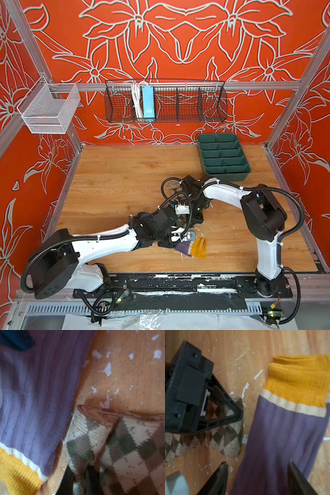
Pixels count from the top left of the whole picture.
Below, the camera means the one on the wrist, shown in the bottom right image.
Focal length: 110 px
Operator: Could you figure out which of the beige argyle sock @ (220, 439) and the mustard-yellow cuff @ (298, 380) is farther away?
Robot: beige argyle sock
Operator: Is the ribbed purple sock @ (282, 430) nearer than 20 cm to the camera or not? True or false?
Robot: True
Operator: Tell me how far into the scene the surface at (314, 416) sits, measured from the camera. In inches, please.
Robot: 5
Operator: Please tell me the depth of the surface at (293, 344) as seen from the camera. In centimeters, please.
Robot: 15
